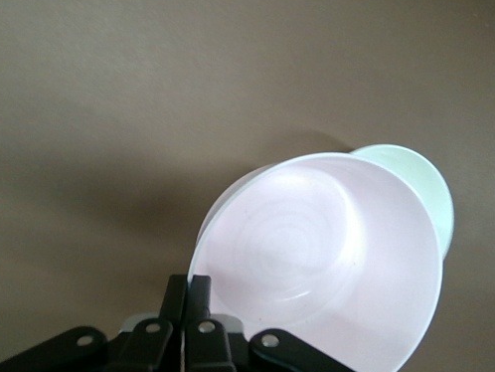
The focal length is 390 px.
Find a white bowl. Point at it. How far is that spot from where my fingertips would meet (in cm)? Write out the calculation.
Where the fingertips would meet: pixel (188, 298), depth ≈ 16.4 cm
White bowl: pixel (319, 250), depth ≈ 20.3 cm
Ahead = object depth - fingertip depth = 20.3 - 16.4 = 3.9 cm
Right of the fingertips ≈ 6.7 cm
Down from the fingertips ≈ -1.1 cm
Total distance = sqrt(ahead^2 + right^2 + down^2) = sqrt(3.9^2 + 6.7^2 + (-1.1)^2) = 7.8 cm
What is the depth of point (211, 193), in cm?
30.1
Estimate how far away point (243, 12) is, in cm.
29.2
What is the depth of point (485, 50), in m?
0.33
